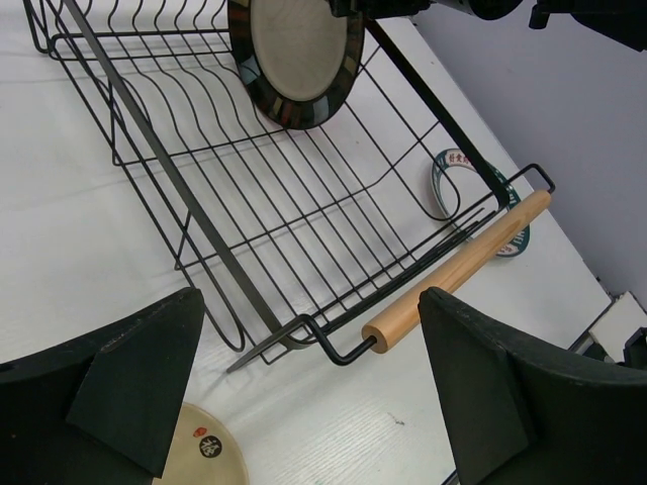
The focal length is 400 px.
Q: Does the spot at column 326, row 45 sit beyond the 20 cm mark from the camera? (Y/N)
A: Y.
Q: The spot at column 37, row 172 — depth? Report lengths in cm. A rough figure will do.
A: 35 cm.
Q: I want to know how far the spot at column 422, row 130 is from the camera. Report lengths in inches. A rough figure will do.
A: 27 in.
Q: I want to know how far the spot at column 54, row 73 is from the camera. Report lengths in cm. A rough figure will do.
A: 40 cm.
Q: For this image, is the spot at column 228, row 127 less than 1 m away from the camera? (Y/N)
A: Y.
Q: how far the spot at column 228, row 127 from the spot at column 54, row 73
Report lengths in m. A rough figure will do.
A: 0.18 m.
